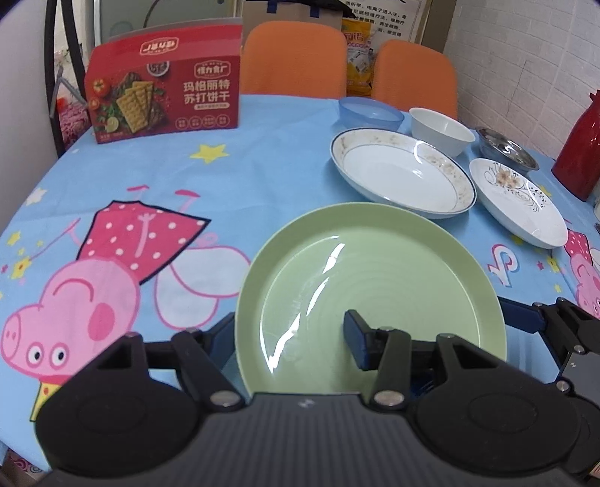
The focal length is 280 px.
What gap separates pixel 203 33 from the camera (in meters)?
0.27

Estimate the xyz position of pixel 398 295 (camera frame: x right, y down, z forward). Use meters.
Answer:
(0.056, 0.029, 0.170)

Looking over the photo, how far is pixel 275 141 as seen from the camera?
0.34 metres

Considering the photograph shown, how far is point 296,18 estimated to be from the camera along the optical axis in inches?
33.57

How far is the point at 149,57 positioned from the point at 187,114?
106 millimetres

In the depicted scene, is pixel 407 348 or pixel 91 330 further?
pixel 91 330

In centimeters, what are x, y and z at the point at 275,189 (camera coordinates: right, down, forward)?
(-3.4, -6.0, 27.4)

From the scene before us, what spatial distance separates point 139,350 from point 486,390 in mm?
105

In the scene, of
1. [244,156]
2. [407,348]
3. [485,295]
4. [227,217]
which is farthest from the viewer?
[244,156]

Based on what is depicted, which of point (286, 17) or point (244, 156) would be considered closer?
point (244, 156)

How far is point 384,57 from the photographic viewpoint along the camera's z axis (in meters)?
0.79

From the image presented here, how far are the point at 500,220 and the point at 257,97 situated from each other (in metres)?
0.45

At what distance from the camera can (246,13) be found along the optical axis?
32.20 inches

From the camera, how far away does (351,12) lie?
0.86 meters

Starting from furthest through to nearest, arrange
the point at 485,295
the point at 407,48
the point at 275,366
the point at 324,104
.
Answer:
1. the point at 407,48
2. the point at 324,104
3. the point at 485,295
4. the point at 275,366

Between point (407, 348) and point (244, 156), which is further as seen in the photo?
point (244, 156)

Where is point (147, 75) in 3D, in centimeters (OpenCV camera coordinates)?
(-21.2, -22.8, 26.8)

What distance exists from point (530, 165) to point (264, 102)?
0.52 m

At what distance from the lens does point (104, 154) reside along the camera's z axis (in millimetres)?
295

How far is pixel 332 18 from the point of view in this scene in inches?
34.35

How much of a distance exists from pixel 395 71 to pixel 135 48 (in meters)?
0.87

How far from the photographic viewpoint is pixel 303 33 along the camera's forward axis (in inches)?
28.22

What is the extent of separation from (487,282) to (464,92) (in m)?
1.28
